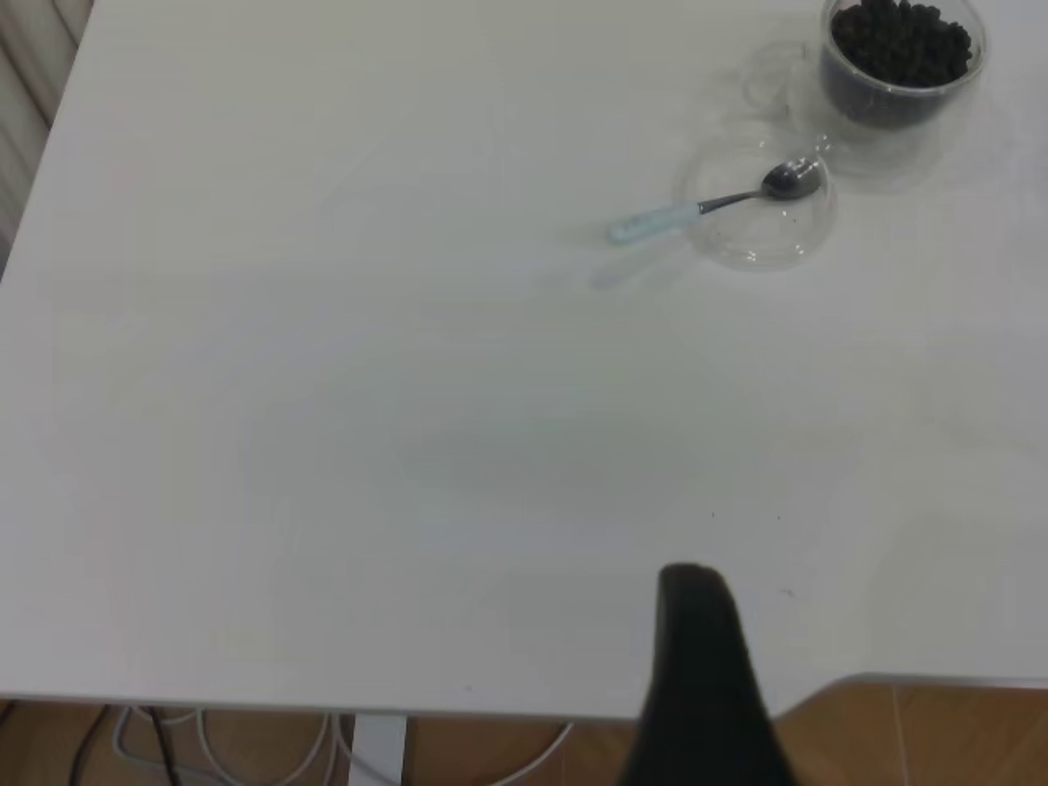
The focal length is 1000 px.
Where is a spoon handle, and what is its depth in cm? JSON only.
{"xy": [652, 221], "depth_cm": 55.3}
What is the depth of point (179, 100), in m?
0.590
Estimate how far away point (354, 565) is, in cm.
47.1
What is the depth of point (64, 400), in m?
0.506
